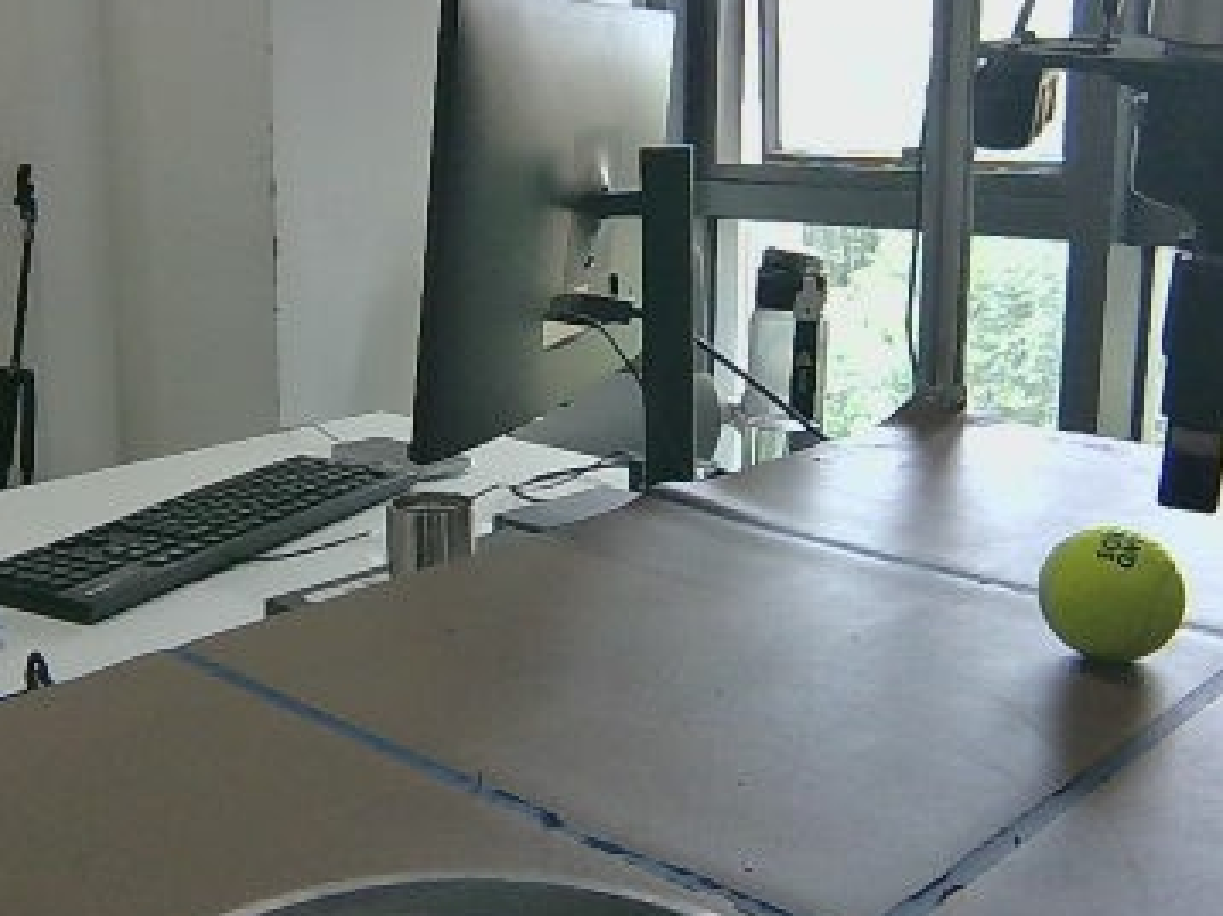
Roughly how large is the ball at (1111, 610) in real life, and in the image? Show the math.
Real span ≈ 6.5 cm
Endpoints: (1111, 528), (1111, 661)
Span in the image = 661 − 528 = 133 px
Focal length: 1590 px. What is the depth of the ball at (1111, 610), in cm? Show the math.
Distance from the camera = focal length × real span ÷ span in the image = 1590 × 6.5 ÷ 133 = 77.7 cm
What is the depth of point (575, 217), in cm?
124.6
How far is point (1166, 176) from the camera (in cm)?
59.5
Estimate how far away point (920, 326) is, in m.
1.327
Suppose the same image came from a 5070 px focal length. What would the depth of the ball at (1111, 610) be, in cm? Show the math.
Distance from the camera = focal length × real span ÷ span in the image = 5070 × 6.5 ÷ 133 = 247.8 cm
